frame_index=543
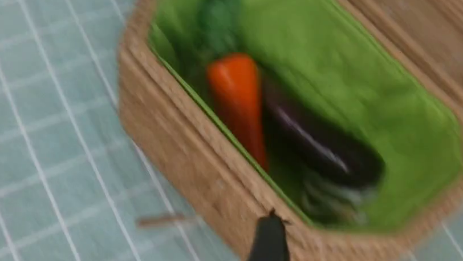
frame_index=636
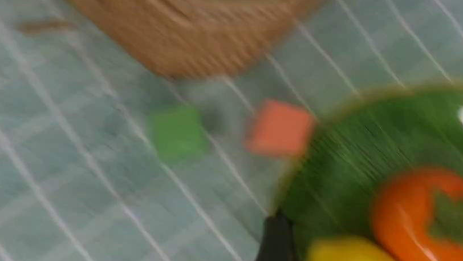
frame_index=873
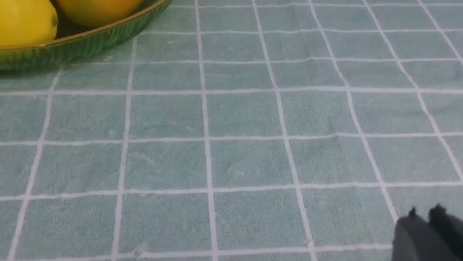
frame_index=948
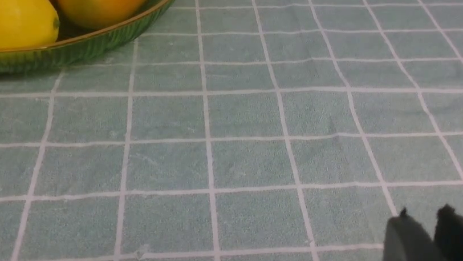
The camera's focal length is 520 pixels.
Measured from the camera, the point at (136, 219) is 26.7 centimetres away.
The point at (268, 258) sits 25.3 centimetres from the camera.
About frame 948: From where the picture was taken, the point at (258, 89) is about 35.1 centimetres away.
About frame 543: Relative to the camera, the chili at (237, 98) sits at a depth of 40.6 centimetres.
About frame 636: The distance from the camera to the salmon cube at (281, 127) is 38.0 centimetres.
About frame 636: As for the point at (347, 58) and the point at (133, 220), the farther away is the point at (347, 58).
